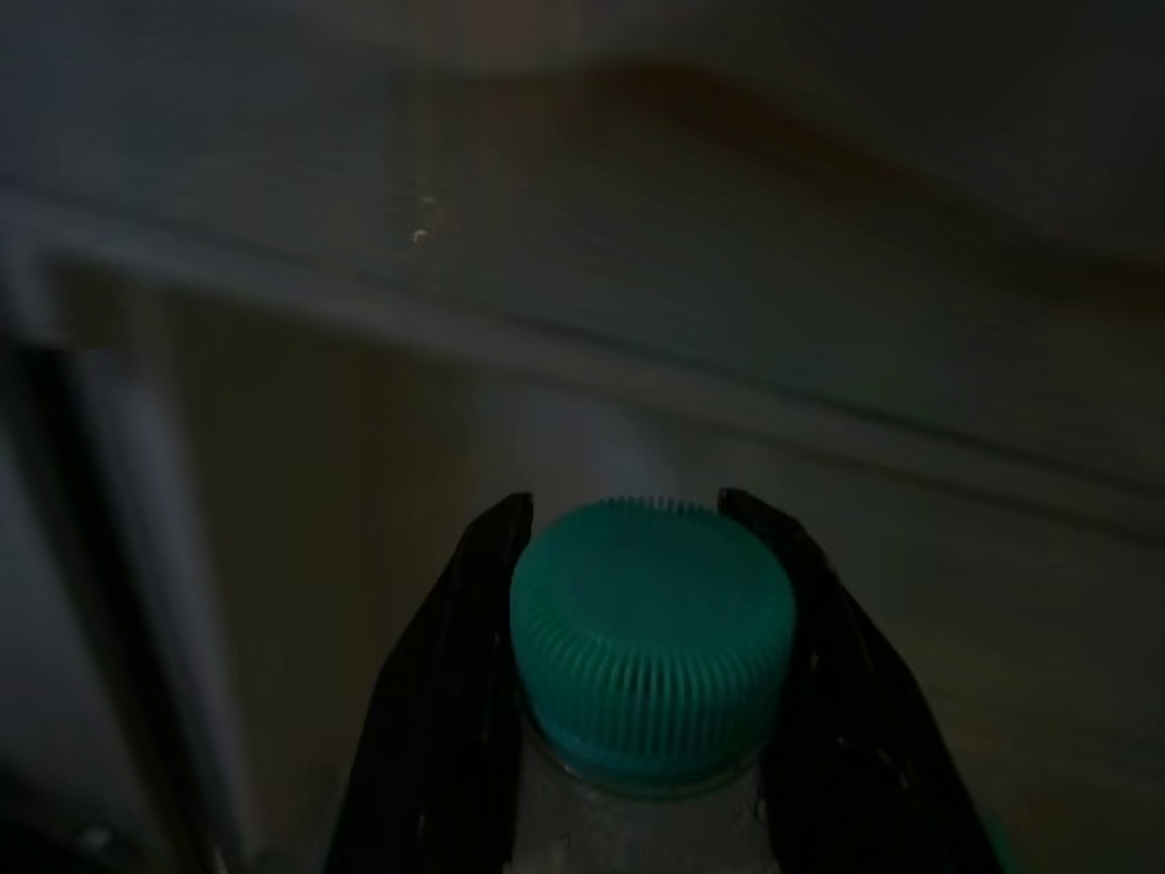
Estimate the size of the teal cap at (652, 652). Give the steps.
Actual span ≈ 2.9 cm
Opposite edges: (652, 499), (652, 785)
Apparent span = 785 − 499 = 286 px
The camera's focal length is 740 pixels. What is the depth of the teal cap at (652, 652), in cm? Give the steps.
Distance = focal length × actual span / apparent span = 740 × 2.9 / 286 = 7.5 cm
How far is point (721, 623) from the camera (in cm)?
6.9
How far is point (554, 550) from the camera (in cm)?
7.6
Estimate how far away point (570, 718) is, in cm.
6.7
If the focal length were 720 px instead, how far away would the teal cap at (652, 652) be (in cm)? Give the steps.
Distance = focal length × actual span / apparent span = 720 × 2.9 / 286 = 7.3 cm
